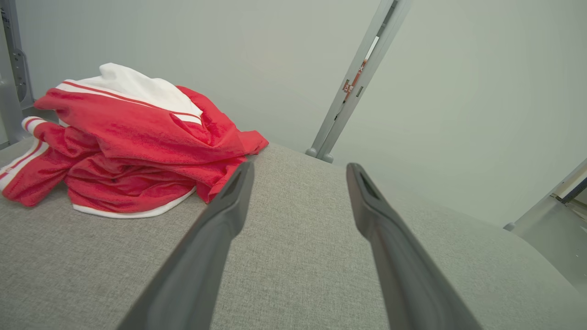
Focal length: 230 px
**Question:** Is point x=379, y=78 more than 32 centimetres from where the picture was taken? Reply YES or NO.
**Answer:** YES.

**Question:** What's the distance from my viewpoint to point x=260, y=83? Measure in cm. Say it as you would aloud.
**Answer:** Sixty-nine centimetres.

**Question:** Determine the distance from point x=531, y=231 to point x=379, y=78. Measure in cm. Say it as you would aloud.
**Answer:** One hundred six centimetres.

